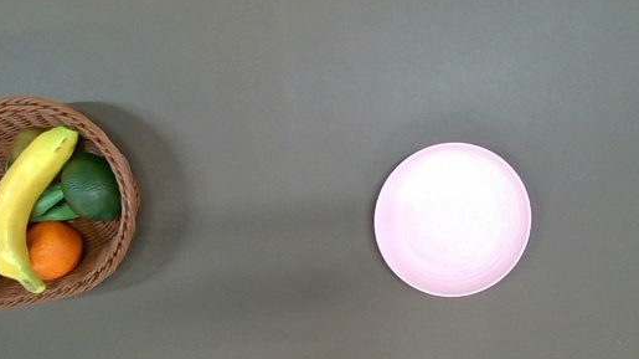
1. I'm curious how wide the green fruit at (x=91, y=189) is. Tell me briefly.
About 0.061 m across.
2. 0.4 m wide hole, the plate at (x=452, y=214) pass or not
yes
